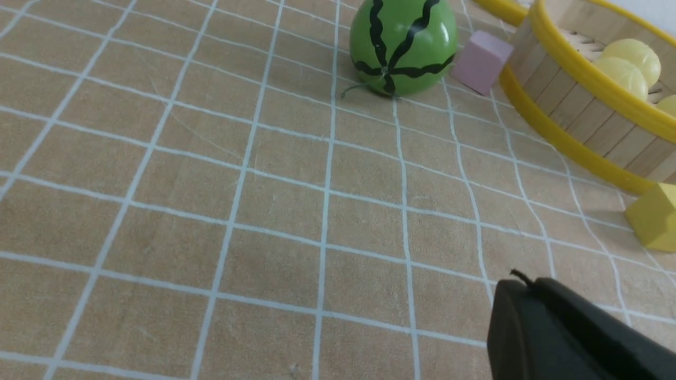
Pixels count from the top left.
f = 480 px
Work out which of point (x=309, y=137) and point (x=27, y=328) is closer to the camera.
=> point (x=27, y=328)
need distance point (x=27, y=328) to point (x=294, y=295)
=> 10.5 centimeters
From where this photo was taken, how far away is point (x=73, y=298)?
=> 18.8 centimeters
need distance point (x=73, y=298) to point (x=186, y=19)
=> 22.2 centimeters
